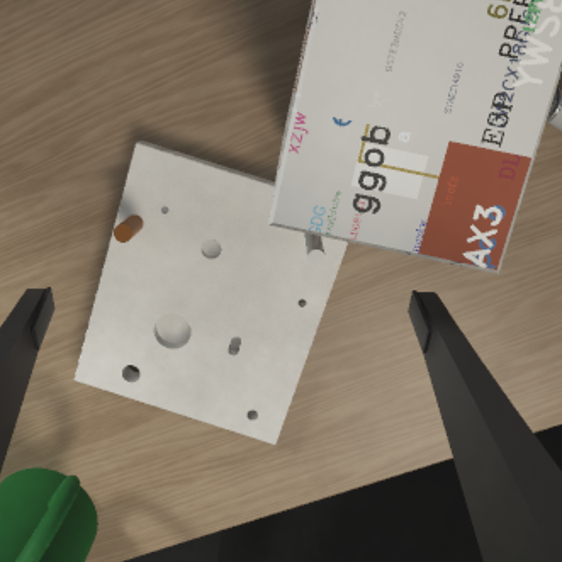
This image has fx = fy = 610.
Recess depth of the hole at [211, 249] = 0.005 metres
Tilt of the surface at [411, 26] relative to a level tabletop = 0 deg
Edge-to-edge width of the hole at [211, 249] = 0.011 metres
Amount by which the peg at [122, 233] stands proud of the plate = 0.025 metres
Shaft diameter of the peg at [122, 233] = 0.010 metres
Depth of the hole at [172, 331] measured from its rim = 0.007 metres
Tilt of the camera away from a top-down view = 18 deg
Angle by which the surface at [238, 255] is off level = 0 deg
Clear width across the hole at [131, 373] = 0.011 metres
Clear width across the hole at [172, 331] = 0.022 metres
